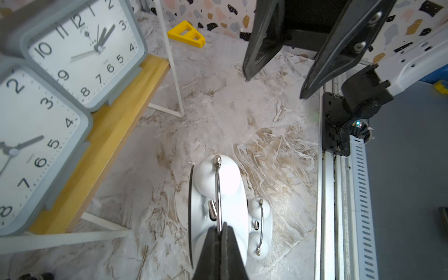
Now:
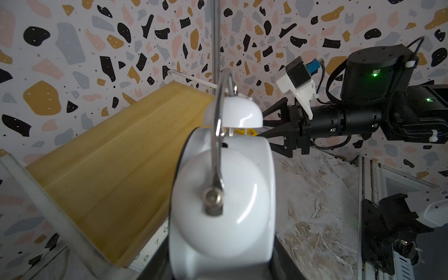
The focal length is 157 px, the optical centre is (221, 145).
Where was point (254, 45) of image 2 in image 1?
out of view
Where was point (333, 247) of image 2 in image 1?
[295, 145]
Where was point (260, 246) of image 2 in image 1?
moved
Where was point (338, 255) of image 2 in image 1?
[301, 151]
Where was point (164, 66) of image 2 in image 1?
out of view
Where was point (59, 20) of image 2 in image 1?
out of view
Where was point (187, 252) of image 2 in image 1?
moved
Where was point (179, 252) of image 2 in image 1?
moved
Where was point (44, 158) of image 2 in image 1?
out of view
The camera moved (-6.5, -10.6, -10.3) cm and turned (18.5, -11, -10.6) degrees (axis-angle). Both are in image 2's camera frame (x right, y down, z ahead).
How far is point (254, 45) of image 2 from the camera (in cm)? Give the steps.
Same point in image 1: out of view, so can't triangulate
Estimated depth: about 64.1 cm
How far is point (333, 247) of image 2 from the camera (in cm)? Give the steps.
Same point in image 1: (295, 145)
Lens distortion: small, but non-square pixels can throw off triangulation
Estimated depth: about 45.1 cm
